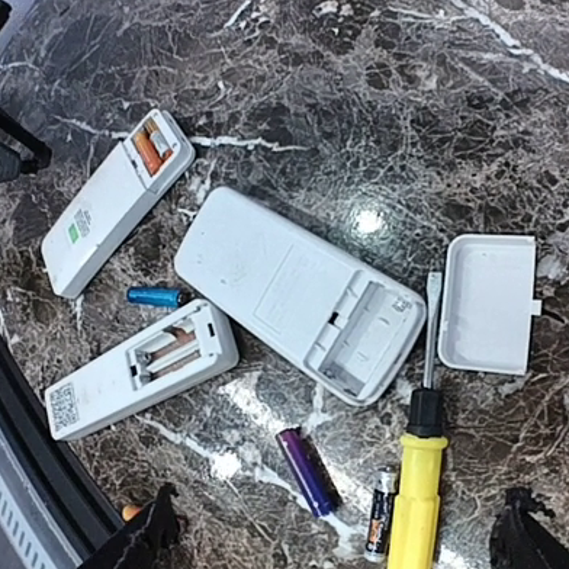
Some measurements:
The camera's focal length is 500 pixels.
To bring the tool in line with the blue battery located at (x=173, y=299), nudge it left.
The left-right offset of the yellow-handled screwdriver located at (x=424, y=441) with respect to the end effector is 3.5 cm to the right.
Along the gripper's pointing direction, the yellow-handled screwdriver located at (x=424, y=441) lies ahead of the fingertips by 7.7 cm.
